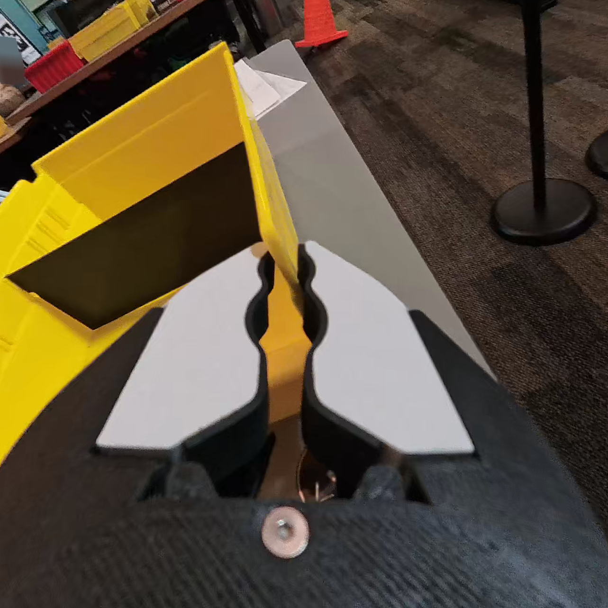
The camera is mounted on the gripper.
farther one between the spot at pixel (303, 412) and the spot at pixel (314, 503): spot at pixel (303, 412)
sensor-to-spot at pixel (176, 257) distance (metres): 0.263
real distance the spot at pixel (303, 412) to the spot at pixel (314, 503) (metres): 0.026
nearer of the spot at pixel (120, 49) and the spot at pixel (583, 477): spot at pixel (583, 477)
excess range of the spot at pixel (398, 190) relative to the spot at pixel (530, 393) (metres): 0.540
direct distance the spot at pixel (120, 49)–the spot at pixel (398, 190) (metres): 1.248
